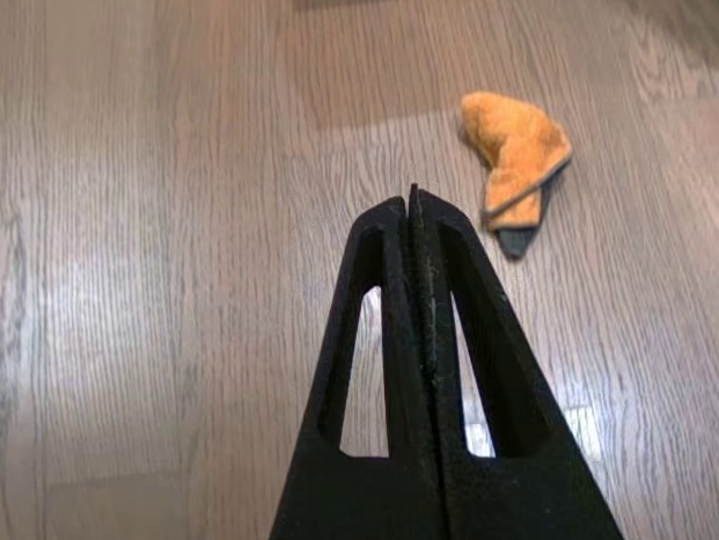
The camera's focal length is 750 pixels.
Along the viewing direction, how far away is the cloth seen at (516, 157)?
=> 70.1 centimeters
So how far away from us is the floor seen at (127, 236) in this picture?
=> 74.7 centimeters
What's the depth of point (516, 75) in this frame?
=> 79.2 centimeters
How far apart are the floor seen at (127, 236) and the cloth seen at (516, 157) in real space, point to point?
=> 39.3 centimeters
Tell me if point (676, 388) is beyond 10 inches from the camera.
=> Yes
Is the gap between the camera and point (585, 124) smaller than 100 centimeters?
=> Yes
